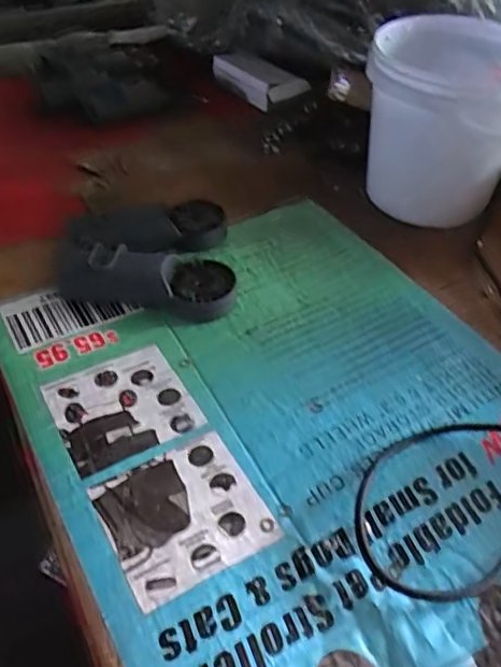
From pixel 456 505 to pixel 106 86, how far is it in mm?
679

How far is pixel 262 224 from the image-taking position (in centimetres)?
68.7

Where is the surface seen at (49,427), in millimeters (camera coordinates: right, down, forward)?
(-155, 72, 487)

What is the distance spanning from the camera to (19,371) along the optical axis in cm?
52.1

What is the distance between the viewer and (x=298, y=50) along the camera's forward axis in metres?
1.008

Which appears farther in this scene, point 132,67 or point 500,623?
point 132,67

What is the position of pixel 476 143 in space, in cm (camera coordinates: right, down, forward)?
(22.7, -19.0, 61.0)

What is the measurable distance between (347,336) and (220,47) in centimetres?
63.0

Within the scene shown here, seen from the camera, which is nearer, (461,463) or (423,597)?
(423,597)

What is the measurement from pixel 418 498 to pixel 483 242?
13.09 inches

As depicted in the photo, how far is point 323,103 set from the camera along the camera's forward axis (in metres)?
0.883

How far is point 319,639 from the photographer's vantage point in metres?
0.389

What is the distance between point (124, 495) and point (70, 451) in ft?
0.194

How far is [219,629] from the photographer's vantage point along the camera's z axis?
0.387 meters

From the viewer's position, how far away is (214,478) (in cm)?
46.3

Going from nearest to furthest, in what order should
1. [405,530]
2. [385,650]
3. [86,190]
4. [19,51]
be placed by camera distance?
[385,650] → [405,530] → [86,190] → [19,51]

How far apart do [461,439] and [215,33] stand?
793 mm

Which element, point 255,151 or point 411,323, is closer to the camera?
point 411,323

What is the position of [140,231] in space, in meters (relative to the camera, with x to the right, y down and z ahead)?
(-0.116, -0.107, 0.644)

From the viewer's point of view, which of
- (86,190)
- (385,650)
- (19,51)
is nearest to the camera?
(385,650)

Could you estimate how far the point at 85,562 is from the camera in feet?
1.368

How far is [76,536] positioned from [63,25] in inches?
36.37

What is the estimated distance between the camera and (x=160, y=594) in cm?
40.1
